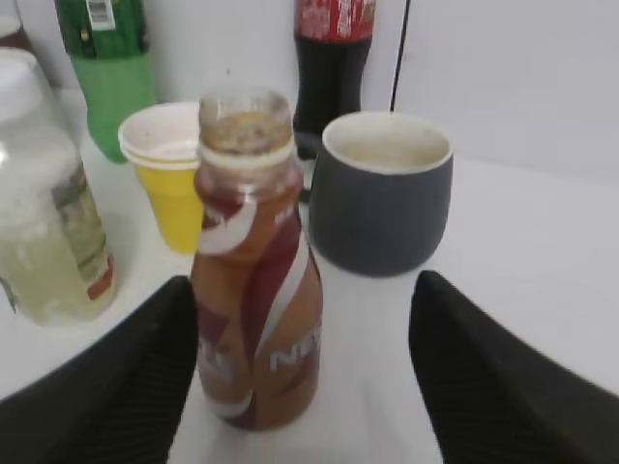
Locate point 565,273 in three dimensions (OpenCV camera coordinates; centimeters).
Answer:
(16.3, 3.8, 30.8)

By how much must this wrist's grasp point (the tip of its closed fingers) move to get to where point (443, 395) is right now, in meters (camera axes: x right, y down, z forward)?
(0.029, 0.013, -0.020)

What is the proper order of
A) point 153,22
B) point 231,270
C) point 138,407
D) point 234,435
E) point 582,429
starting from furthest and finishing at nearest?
point 153,22
point 234,435
point 231,270
point 138,407
point 582,429

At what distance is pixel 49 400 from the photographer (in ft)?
0.230

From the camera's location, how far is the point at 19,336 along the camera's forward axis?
0.257m

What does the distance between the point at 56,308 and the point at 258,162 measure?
174 millimetres

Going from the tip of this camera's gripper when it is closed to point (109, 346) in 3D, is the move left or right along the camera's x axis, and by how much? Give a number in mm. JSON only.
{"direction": "left", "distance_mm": 35}

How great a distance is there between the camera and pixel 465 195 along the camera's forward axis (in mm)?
376

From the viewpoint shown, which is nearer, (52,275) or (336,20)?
(52,275)

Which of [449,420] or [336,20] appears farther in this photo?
[336,20]

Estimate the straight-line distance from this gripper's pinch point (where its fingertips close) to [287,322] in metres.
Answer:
0.058

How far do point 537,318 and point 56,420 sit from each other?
0.889ft

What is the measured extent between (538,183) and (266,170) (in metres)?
0.321

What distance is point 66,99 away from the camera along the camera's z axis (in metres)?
0.505

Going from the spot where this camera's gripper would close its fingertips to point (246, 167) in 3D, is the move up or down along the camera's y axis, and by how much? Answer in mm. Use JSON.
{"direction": "up", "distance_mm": 39}

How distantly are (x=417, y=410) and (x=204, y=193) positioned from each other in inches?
6.02

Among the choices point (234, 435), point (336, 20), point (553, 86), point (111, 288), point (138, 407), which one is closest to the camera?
point (138, 407)

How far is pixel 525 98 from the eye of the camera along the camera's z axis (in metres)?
0.387

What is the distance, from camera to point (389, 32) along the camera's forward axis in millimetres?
392

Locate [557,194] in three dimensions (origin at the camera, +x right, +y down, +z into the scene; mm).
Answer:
(196, -16, 380)

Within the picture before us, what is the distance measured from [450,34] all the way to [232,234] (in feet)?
0.988

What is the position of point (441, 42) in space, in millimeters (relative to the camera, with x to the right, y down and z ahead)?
(104, -138, 383)

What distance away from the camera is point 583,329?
0.271 metres

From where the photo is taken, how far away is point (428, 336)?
10.7cm

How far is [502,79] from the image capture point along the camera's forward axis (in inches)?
15.17

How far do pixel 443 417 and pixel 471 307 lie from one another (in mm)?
24
